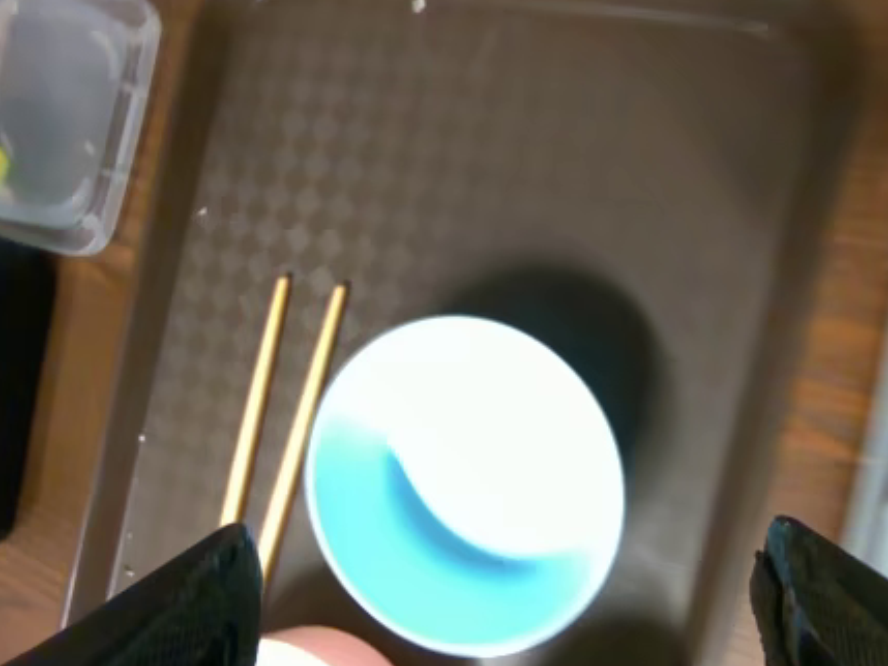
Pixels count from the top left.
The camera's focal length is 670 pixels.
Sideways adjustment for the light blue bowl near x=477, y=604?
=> left: 8mm
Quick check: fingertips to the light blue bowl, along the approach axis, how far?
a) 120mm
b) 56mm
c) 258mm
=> a
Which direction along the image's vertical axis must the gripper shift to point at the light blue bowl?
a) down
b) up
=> a
